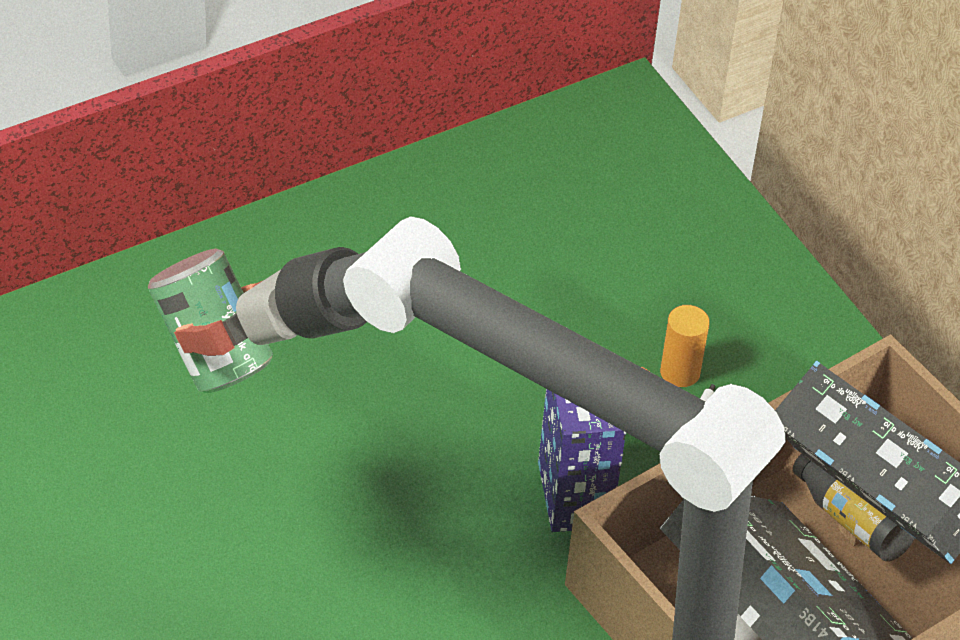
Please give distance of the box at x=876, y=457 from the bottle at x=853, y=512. 0.09 m
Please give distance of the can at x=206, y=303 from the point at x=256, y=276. 0.54 m
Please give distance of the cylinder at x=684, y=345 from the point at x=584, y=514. 0.29 m
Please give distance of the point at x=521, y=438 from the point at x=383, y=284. 0.64 m
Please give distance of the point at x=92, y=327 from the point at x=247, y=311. 0.59 m
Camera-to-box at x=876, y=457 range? 2.64 m
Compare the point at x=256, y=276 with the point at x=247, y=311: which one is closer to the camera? the point at x=247, y=311
